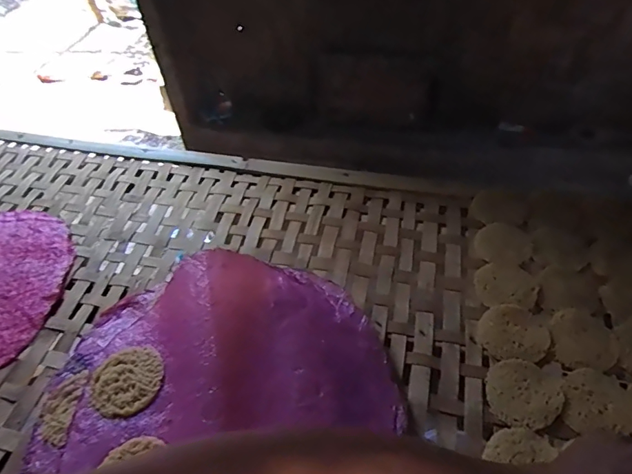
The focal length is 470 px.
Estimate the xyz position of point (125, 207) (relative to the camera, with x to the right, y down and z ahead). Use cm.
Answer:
(-31.0, -4.8, 76.4)

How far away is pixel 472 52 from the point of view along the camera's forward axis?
3.085 feet

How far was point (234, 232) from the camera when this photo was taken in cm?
71.5

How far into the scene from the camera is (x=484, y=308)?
23.85 inches

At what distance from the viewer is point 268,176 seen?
2.617 ft

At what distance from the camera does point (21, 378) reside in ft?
1.850

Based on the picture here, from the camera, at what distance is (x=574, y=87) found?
924 mm

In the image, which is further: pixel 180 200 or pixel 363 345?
pixel 180 200

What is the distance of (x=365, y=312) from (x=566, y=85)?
666 mm

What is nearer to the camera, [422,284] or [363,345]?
[363,345]

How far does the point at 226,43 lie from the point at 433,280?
29.13 inches

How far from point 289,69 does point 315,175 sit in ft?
1.189

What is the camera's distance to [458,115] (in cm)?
99.5

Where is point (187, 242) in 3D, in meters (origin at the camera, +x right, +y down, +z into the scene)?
(-0.195, 0.008, 0.714)

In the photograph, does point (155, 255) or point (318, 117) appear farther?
point (318, 117)

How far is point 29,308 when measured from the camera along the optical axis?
0.632 m

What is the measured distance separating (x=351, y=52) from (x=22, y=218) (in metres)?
0.690

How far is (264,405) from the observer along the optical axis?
1.529 ft

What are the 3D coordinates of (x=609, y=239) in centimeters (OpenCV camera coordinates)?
(40.6, 0.3, 64.8)

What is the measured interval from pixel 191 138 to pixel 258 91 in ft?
0.626

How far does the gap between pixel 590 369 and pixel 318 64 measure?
76.7 cm

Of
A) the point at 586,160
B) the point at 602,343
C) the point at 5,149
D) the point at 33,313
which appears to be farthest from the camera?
the point at 586,160

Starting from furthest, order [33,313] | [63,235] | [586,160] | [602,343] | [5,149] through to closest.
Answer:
[586,160] > [5,149] > [63,235] > [33,313] > [602,343]
